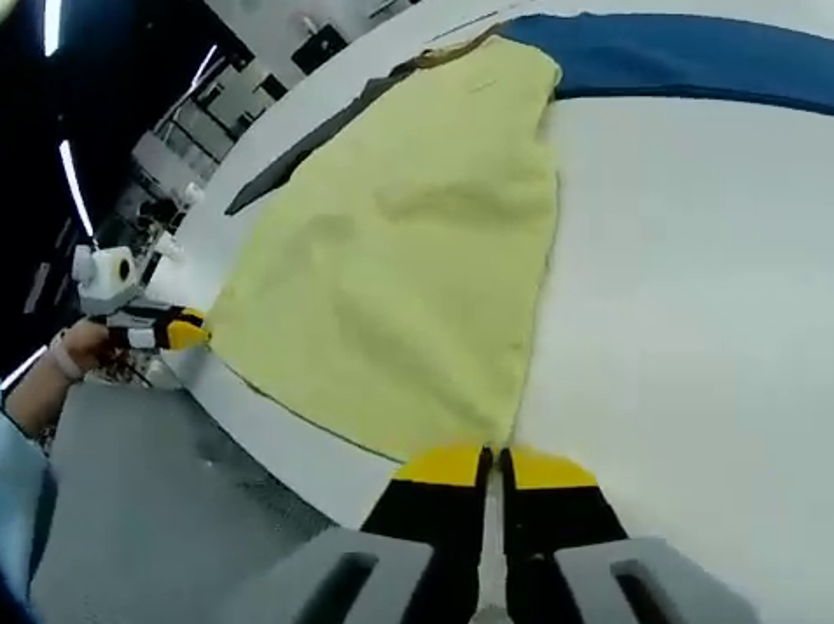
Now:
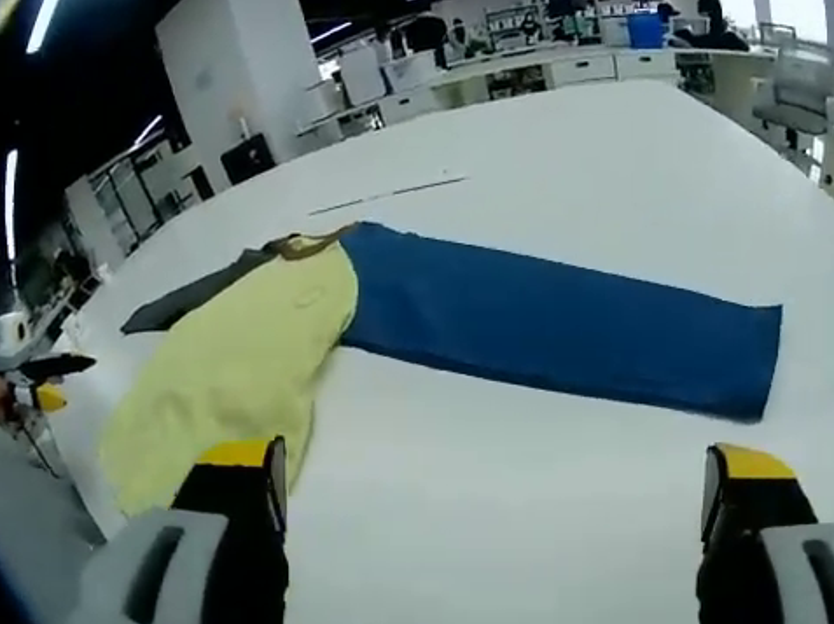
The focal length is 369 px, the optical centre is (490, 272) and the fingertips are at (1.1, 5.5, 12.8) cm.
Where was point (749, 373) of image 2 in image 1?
out of view
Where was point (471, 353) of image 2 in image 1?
[733, 80]
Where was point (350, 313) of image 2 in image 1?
[557, 72]
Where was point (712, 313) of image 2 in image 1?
out of view
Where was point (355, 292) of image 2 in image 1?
[550, 59]
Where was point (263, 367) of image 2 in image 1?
[452, 146]
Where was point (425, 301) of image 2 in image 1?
[649, 51]
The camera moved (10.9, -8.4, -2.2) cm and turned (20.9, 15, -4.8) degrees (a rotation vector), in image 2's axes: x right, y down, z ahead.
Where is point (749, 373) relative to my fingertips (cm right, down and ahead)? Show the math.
Same point in image 1: out of view, so can't triangulate
Depth by eye ≈ 16.6 cm
Right of the camera ≈ 14.7 cm
Down from the camera ≈ 5.7 cm
From the fingertips = (right, down, depth) - fingertips = (14.7, 5.7, 16.6) - (1.1, 5.5, 12.8) = (13.6, 0.2, 3.8) cm
Is that point where the fingertips would close? no
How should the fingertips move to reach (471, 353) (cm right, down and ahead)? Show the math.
Same point in image 1: (733, 80)
Lens distortion: too large to triangulate
Depth by eye ≈ 23.7 cm
Right of the camera = (x - centre x) × depth / focal length = (471 - 490) × 23.7 / 369 = -1.2 cm
Down from the camera = (y - centre y) × depth / focal length = (353 - 272) × 23.7 / 369 = 5.2 cm
From the fingertips = (right, down, depth) - fingertips = (-1.2, 5.2, 23.7) - (1.1, 5.5, 12.8) = (-2.3, -0.3, 10.9) cm
Is that point where the fingertips would close? no
